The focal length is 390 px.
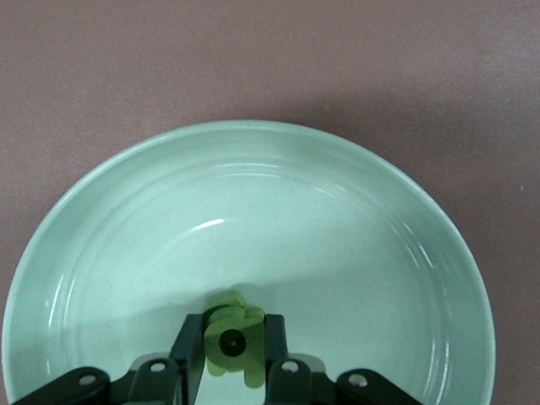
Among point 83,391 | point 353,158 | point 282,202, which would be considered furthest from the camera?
point 282,202

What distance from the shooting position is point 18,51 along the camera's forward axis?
16.5cm

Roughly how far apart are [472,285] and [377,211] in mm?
46

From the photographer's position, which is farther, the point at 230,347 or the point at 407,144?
the point at 407,144

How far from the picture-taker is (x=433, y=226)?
154 mm

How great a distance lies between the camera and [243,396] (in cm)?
18.5

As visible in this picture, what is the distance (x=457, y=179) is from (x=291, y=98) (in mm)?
81

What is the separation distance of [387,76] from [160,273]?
13.2cm

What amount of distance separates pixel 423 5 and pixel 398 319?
0.447 ft

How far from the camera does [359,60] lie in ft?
0.55

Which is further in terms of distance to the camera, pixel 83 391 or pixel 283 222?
pixel 283 222

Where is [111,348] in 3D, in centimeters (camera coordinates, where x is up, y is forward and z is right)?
(-6.8, 18.0, -7.4)

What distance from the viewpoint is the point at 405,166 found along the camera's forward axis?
0.575ft

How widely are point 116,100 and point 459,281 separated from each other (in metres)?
0.16

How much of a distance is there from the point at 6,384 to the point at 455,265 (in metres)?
0.19

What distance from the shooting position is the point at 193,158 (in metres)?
0.16

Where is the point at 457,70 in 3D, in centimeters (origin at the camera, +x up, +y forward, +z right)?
(5.6, 17.0, 8.0)

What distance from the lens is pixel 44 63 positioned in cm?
16.6

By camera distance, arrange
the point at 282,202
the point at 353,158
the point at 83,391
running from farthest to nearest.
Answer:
the point at 282,202 → the point at 353,158 → the point at 83,391

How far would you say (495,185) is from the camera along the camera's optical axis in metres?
0.18

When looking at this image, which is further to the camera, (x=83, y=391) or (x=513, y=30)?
(x=513, y=30)

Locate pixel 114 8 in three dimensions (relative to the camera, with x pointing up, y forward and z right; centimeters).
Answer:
(8.2, 16.4, -6.6)

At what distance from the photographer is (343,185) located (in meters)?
0.17
